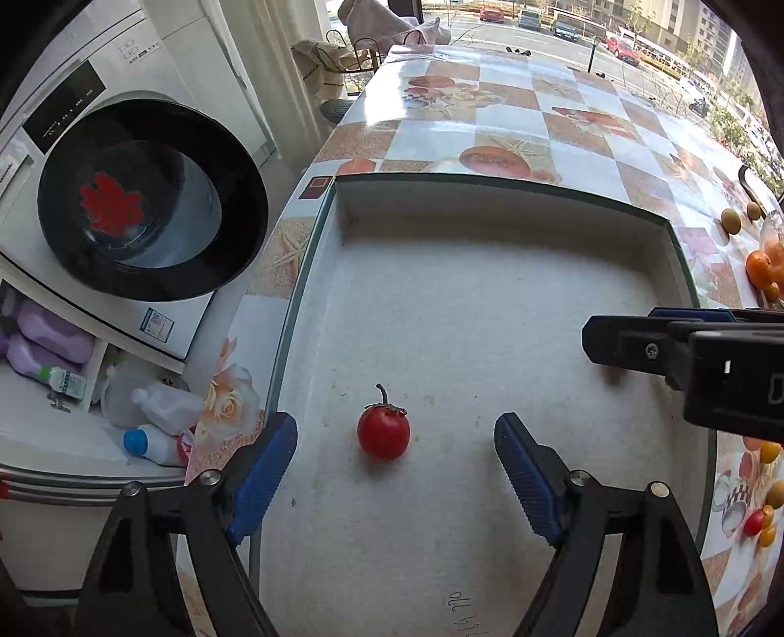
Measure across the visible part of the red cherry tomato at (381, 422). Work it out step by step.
Real span ≈ 2.2 cm
Endpoints: (362, 413), (409, 437)
Apparent span = √((409 − 362)² + (437 − 413)²) = 53 px
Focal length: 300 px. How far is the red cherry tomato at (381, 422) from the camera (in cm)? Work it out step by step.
Depth = focal length × real span ÷ apparent span = 300 × 2.2 ÷ 53 = 12.5 cm
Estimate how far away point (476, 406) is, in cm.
13.1
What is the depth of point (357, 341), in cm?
15.0
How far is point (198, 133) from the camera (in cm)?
27.1
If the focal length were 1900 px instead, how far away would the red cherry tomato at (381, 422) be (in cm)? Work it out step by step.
Depth = focal length × real span ÷ apparent span = 1900 × 2.2 ÷ 53 = 78.9 cm
